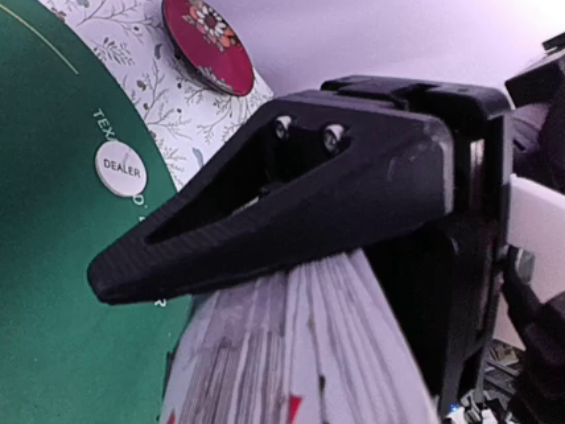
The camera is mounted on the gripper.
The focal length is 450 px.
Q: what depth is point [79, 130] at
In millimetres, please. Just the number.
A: 309
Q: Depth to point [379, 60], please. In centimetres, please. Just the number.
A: 65.8
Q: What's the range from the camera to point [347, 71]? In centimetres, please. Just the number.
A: 67.7
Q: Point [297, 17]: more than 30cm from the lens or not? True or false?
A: True
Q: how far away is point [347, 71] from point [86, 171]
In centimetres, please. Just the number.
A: 48.6
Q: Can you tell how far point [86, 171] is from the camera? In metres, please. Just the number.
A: 0.301
